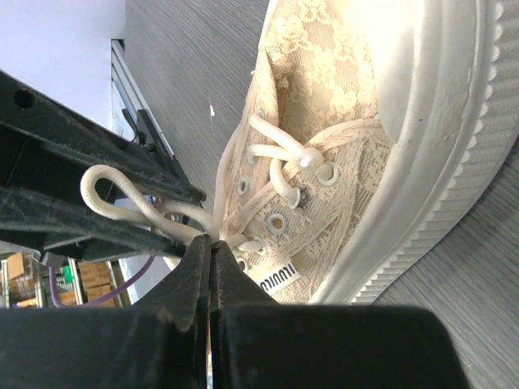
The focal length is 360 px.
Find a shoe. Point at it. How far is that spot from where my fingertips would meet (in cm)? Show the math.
Where the fingertips would meet: pixel (210, 247), depth ≈ 14.9 cm
Shoe: pixel (392, 87), depth ≈ 10.0 cm
Ahead = object depth - fingertip depth = 10.0 - 14.9 = -4.9 cm
Right of the fingertips ≈ 5.2 cm
Down from the fingertips ≈ -5.1 cm
Straight-line distance = √(ahead² + right² + down²) = √((-4.9)² + 5.2² + (-5.1)²) = 8.8 cm
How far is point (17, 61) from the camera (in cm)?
59.3
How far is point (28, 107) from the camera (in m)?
0.147
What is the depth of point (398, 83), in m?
0.099
